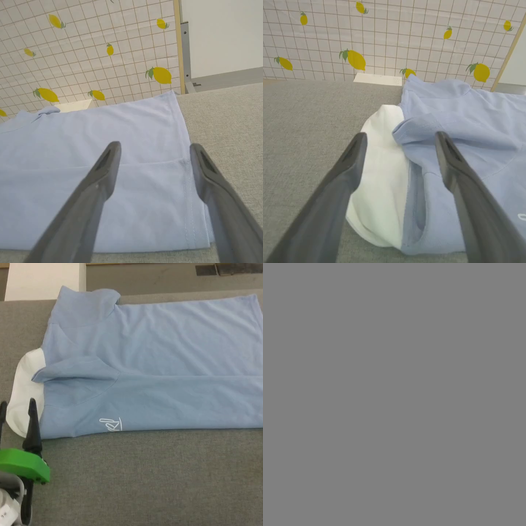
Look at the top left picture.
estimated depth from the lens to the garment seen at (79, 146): 0.308 m.
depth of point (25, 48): 0.827 m.
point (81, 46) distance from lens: 0.798 m.
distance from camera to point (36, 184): 0.263 m.
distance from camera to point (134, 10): 0.684 m.
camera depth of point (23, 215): 0.229 m.
